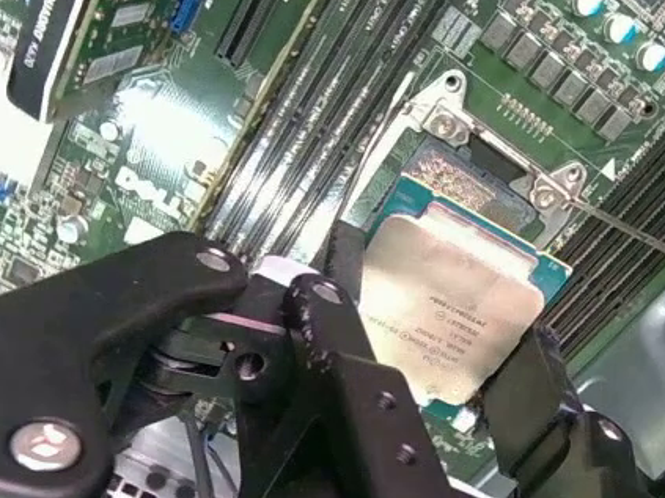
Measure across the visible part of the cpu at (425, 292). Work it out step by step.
Actual size ≈ 4.3 cm
Edges: (363, 255), (515, 347)
Size in the image = √((515 − 363)² + (347 − 255)²) = 178 px
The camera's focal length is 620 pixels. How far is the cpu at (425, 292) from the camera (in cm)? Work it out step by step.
Distance = focal length × actual size ÷ size in the image = 620 × 4.3 ÷ 178 = 15.0 cm
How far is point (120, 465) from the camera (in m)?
0.332
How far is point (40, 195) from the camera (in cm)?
24.1
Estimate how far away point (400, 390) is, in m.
0.090
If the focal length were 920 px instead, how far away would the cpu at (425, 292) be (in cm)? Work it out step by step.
Distance = focal length × actual size ÷ size in the image = 920 × 4.3 ÷ 178 = 22.2 cm
